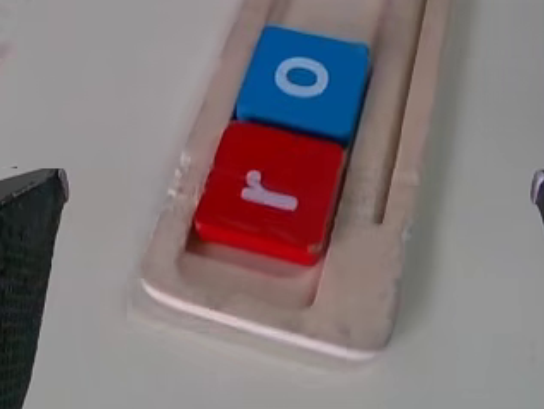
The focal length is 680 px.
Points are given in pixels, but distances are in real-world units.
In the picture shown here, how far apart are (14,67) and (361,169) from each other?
0.321 ft

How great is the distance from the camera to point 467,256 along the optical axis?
165 mm

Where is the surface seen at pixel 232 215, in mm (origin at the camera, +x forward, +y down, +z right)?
(159, 2, -9)

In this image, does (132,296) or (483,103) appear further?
(483,103)

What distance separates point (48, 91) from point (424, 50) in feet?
0.34

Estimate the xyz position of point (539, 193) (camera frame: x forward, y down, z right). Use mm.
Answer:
(101, -2, 39)

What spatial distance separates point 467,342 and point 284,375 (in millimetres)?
41

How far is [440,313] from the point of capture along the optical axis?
15.8 cm

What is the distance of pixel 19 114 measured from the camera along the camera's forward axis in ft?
0.57

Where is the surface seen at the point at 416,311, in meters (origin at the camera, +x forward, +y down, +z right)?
(0.159, 0.024, 0.033)

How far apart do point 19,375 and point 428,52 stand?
146 mm

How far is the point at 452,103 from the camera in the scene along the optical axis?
7.30 inches

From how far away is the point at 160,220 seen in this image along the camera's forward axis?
0.16 m

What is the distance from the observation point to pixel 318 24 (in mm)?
193

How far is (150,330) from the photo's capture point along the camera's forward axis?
0.499 ft

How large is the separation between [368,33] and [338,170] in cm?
4.8

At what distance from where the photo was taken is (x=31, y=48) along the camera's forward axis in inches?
7.27

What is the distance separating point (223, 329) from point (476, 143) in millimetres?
82

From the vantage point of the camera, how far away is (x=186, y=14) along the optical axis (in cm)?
19.3

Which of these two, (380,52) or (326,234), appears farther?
(380,52)
